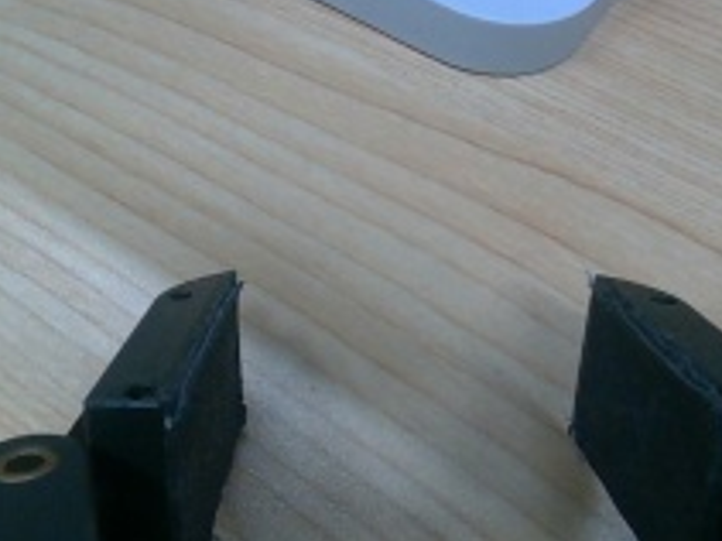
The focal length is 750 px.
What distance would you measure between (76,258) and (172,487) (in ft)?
0.219

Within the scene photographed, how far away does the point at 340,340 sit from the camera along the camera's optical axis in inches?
4.64

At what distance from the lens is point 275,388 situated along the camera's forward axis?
113 millimetres

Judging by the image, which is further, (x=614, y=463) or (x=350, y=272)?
(x=350, y=272)

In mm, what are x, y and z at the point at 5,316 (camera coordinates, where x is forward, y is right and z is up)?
(115, -56, -7)

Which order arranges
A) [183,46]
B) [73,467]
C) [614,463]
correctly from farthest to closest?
1. [183,46]
2. [614,463]
3. [73,467]

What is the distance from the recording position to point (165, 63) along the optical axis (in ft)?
0.484

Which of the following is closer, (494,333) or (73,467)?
(73,467)

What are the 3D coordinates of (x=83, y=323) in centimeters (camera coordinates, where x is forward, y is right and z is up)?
(11.6, -4.4, -0.8)

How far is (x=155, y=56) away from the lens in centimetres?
14.8

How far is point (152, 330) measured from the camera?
7.9 cm

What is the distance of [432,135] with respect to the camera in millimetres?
143

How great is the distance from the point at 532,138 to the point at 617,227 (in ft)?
0.079

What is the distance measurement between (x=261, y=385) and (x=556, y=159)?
7.1cm

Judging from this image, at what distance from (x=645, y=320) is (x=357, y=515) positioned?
0.156 ft

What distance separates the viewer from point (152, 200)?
0.130 meters

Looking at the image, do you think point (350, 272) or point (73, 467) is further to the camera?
point (350, 272)

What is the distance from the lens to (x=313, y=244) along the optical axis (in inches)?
5.01

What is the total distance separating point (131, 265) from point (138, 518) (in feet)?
0.204

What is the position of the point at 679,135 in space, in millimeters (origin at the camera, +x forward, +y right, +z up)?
(148, 62, 26)

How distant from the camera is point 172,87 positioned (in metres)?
0.144

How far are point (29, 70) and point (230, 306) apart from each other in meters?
0.085

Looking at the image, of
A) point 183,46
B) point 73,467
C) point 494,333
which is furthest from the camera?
point 183,46
